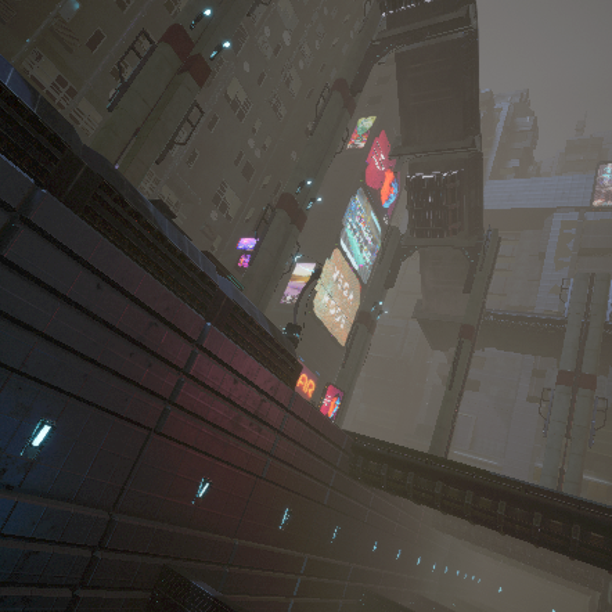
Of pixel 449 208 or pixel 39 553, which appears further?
pixel 449 208

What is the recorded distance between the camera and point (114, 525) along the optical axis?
450 inches

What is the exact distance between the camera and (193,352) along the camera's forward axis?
1340cm

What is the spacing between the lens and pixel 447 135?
1190 inches

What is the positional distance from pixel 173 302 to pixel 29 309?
12.8 feet

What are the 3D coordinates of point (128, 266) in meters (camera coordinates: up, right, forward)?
(0.99, -4.55, 11.13)

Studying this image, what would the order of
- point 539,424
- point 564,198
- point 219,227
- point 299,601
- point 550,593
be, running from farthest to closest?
point 550,593, point 564,198, point 539,424, point 219,227, point 299,601

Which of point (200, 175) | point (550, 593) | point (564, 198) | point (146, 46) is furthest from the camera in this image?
point (550, 593)

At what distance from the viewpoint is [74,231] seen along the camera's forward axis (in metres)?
9.90

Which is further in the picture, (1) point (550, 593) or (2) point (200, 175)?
(1) point (550, 593)

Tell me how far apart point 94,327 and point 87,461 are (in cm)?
347

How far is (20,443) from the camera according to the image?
372 inches

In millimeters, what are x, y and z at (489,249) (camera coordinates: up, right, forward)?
(3893, 12893, 32109)

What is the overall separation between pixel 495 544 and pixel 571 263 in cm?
3035

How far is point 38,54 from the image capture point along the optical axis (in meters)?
20.1

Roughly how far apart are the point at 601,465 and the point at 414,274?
127 feet

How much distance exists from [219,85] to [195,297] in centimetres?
1880

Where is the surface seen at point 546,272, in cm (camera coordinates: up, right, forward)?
(364, 2648, 5050)

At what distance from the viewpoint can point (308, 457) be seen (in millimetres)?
19553

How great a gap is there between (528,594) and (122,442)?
2867 inches

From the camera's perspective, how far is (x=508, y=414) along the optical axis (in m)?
47.0

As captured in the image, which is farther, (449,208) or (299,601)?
(449,208)

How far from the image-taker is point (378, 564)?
1140 inches
